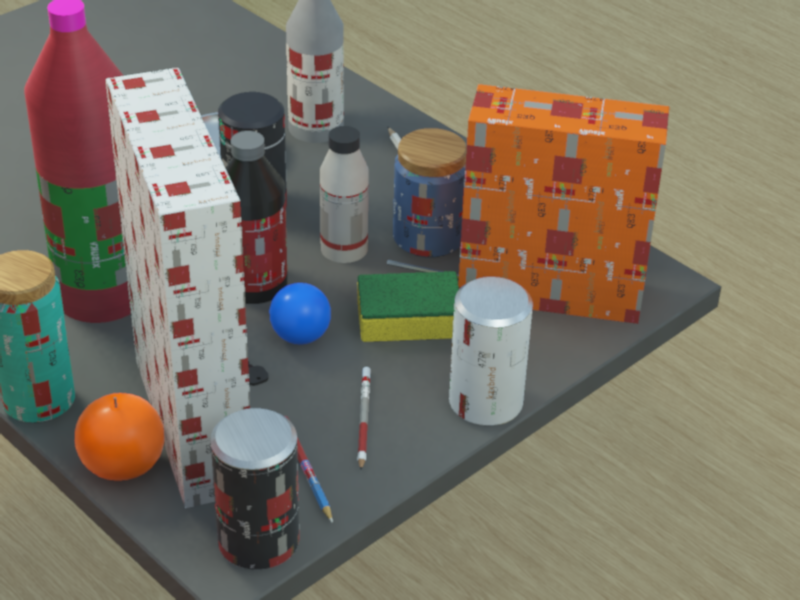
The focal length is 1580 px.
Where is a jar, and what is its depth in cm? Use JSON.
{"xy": [429, 192], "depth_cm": 152.9}
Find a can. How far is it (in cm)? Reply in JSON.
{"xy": [256, 488], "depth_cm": 120.1}
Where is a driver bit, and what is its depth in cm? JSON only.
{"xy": [413, 267], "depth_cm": 156.8}
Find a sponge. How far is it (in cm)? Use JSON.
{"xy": [407, 306], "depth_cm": 147.3}
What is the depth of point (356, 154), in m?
1.514
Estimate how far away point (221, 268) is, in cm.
117.2
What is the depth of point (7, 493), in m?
2.365
